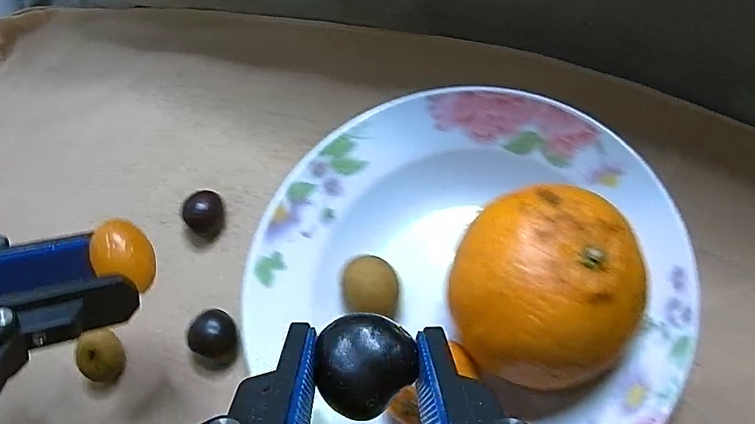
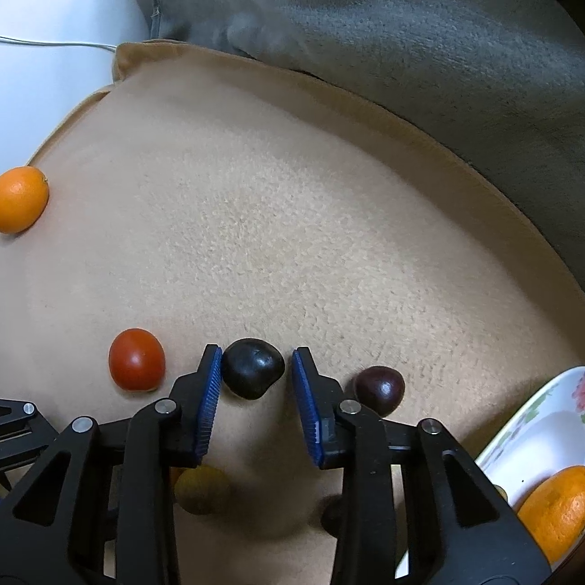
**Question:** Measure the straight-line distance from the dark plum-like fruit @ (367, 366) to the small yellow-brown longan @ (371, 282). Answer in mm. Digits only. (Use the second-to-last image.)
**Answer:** 78

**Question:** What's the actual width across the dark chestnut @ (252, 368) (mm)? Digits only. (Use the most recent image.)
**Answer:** 27

